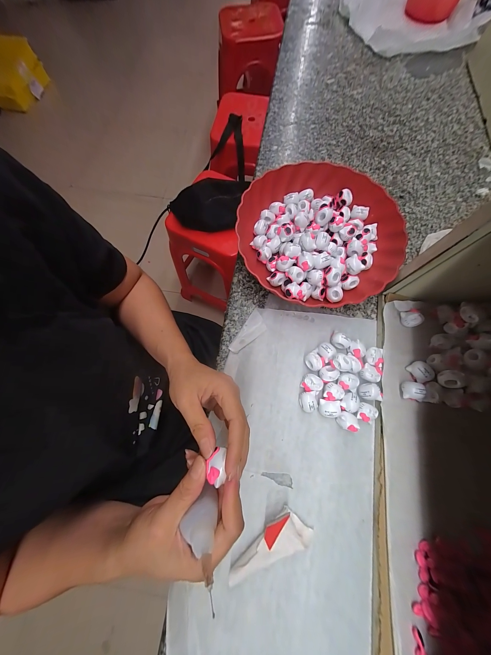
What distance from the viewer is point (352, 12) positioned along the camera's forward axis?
26.14 inches

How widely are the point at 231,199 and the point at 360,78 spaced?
17.26 inches

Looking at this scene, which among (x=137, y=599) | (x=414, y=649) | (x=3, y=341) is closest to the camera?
(x=3, y=341)

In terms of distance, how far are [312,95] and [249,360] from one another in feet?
2.206

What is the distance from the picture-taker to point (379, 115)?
19.28 inches

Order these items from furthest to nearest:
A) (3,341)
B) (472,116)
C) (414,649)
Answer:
(472,116), (414,649), (3,341)

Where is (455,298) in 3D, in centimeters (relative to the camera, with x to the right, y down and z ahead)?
(28.9, -4.0, 29.0)

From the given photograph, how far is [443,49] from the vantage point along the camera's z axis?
603mm

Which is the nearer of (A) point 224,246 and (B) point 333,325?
(B) point 333,325

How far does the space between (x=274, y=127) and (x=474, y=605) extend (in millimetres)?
780

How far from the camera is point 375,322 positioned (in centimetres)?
32.0

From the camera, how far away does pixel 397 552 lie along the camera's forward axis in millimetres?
228

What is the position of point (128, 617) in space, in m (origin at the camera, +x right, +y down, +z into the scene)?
(-0.498, 1.238, 0.900)

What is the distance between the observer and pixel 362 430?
0.275 meters

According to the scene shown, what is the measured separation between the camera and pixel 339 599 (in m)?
0.228

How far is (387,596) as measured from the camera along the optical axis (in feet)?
0.716

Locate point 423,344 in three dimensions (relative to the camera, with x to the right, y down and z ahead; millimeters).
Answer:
(248, 23, 294)

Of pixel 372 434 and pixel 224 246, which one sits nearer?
pixel 372 434

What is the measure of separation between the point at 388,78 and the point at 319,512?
96.6cm

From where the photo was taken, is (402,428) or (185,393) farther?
(402,428)

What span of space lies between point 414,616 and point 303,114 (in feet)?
2.715

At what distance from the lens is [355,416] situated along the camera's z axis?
0.877 ft

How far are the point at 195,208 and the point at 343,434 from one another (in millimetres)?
749
